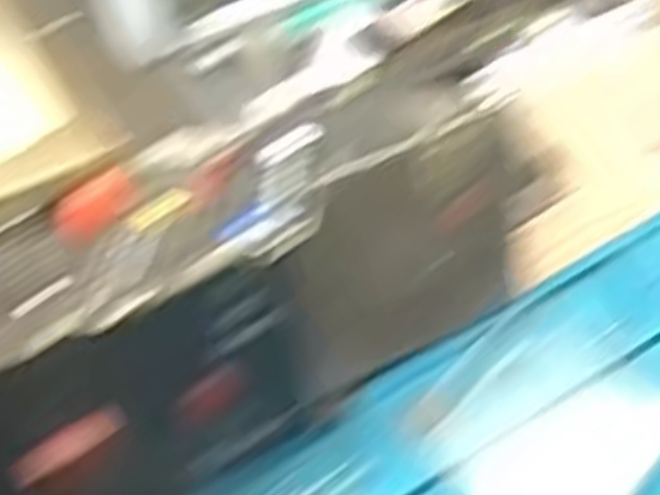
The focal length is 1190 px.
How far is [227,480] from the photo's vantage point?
347 mm

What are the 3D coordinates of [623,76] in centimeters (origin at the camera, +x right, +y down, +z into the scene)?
(11.7, -6.9, 46.6)

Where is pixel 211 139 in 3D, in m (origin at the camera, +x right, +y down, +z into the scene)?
(-0.032, -0.030, 0.330)

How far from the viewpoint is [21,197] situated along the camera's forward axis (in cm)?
29.7

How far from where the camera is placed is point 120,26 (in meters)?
0.487

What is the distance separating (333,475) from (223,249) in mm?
89

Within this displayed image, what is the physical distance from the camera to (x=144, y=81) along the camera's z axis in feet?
1.618

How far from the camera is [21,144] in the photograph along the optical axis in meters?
0.313

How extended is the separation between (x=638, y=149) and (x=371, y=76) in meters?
0.111

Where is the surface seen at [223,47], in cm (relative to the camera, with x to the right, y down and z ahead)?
(-4.3, -8.3, 49.9)

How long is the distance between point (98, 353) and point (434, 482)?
0.103 m

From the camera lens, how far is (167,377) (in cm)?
35.1

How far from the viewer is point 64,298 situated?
11.50 inches

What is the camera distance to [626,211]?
448 mm

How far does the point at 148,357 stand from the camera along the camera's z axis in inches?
13.83
